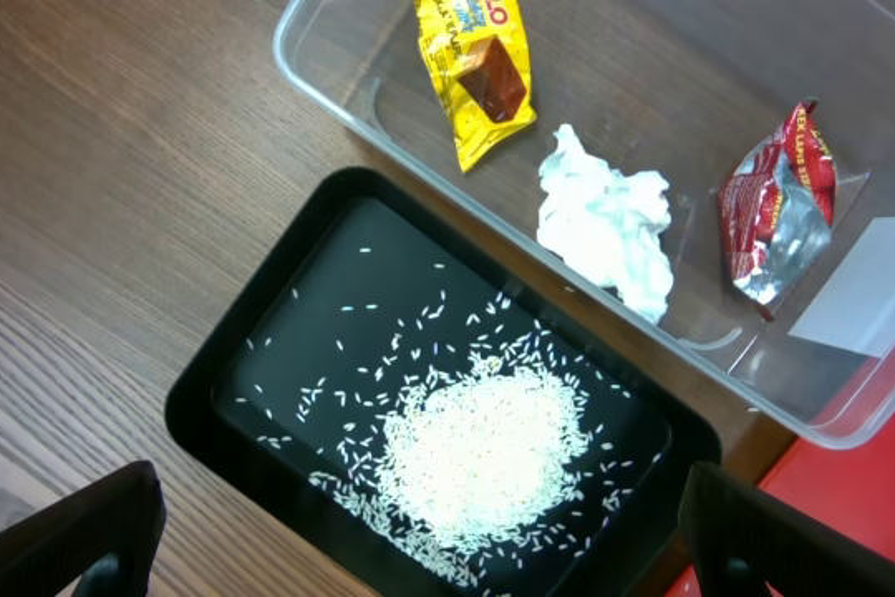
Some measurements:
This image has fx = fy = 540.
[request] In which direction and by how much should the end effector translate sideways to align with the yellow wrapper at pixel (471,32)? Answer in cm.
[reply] right 2.2
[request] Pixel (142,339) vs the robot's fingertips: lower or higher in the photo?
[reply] higher
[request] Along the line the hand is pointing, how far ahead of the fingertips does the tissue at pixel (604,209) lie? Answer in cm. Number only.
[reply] 21.7
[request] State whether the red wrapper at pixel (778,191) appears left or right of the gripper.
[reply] right
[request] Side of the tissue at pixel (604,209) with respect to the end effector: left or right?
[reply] right
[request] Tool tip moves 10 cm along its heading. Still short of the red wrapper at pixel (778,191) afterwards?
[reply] yes
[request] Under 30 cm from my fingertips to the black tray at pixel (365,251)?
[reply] yes
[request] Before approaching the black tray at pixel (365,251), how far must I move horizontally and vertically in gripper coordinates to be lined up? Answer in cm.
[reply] left 3.8, down 4.6
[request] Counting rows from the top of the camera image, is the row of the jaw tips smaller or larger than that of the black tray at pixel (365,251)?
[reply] larger
